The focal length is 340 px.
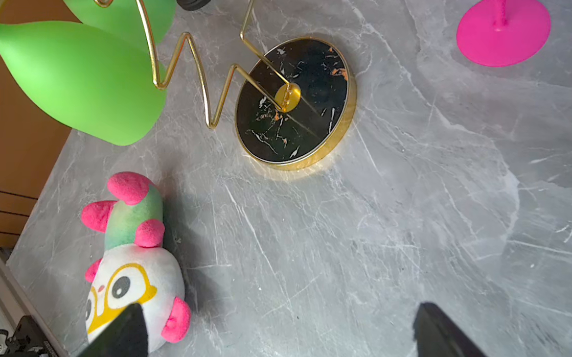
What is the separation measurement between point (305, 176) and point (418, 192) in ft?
0.39

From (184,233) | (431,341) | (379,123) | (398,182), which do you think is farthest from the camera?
(184,233)

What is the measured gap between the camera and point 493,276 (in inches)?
11.10

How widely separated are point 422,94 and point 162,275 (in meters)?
0.32

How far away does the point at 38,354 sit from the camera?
1.678ft

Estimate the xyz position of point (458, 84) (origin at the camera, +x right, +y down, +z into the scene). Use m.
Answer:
(0.165, -0.086, 0.323)

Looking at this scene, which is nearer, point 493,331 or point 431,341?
point 431,341

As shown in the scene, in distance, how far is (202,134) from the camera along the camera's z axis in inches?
19.03

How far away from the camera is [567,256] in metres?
0.26

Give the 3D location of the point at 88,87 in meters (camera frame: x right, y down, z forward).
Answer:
(-0.145, -0.064, 0.243)

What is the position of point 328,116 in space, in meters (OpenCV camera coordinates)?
(0.045, -0.064, 0.362)

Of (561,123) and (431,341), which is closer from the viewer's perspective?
(431,341)

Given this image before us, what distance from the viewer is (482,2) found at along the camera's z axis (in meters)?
0.33

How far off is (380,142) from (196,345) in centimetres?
28.7

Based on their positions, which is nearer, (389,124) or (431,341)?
(431,341)

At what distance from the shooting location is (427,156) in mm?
324

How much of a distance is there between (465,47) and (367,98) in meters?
0.10

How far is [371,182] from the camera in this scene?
34.6cm

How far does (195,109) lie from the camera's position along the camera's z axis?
50.5 cm

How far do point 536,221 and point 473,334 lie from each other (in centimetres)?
9.4

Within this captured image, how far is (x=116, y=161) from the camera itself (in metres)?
0.57

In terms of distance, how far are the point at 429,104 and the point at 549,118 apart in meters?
0.09

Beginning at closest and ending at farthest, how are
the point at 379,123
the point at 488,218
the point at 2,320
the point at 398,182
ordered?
the point at 488,218 → the point at 398,182 → the point at 379,123 → the point at 2,320
